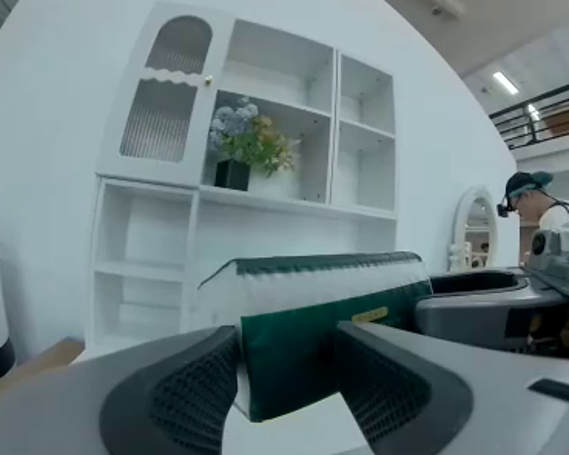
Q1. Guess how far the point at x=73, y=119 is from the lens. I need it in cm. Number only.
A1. 68.2

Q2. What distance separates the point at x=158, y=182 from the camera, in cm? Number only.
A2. 58.2

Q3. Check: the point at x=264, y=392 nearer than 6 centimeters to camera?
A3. No.

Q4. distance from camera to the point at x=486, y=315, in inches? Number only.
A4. 4.1

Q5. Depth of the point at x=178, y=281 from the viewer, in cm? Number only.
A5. 61.6

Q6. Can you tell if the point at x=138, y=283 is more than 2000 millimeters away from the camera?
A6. No.

